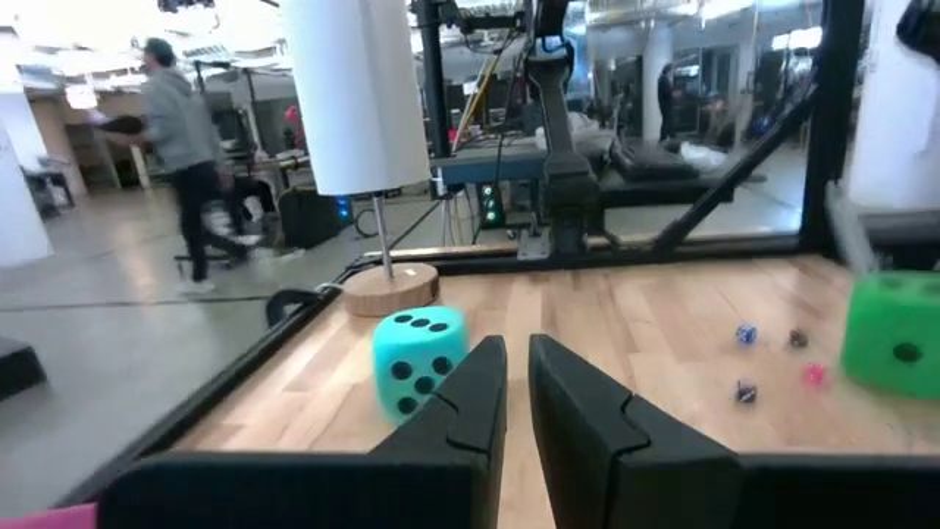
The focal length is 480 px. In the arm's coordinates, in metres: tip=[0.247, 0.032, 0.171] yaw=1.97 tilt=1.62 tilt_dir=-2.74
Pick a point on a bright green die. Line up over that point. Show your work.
Bright green die: pixel (892, 328)
Going straight down, the gripper lands: below the picture
Gap right in the picture ≈ 0.307 m
Gap up in the picture ≈ 0.243 m
Picture right, in the arm's axes = (cos(yaw), sin(yaw)) = (cos(1.97), sin(1.97)) = (-0.389, 0.921)
Picture up, in the arm's axes = (-sin(yaw), cos(yaw)) = (-0.921, -0.389)
Move = gap right × picture right + gap up × picture up = 0.307 × (-0.389, 0.921) + 0.243 × (-0.921, -0.389) = (-0.343, 0.188) m
Goal = tip + move = (0.247, 0.032) + (-0.343, 0.188) = (-0.096, 0.220) m
Distance to move = √((-0.343)² + 0.188²) = 0.391 m
Lined up to begin with (within 0.02 m)? 0.391 ≥ 0.02, so no
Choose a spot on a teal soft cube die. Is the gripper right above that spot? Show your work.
Teal soft cube die: pixel (419, 338)
Going straight down, the gripper lands: below the picture
Gap right in the picture ≈ -0.067 m
Gap up in the picture ≈ 0.253 m
Picture right, in the arm's axes = (cos(yaw), sin(yaw)) = (cos(1.97), sin(1.97)) = (-0.389, 0.921)
Picture up, in the arm's axes = (-sin(yaw), cos(yaw)) = (-0.921, -0.389)
Move = gap right × picture right + gap up × picture up = -0.067 × (-0.389, 0.921) + 0.253 × (-0.921, -0.389) = (-0.207, -0.160) m
Goal = tip + move = (0.247, 0.032) + (-0.207, -0.160) = (0.040, -0.128) m
Distance to move = √((-0.207)² + (-0.160)²) = 0.262 m
Lined up (within 0.02 m)? 0.262 ≥ 0.02, so no
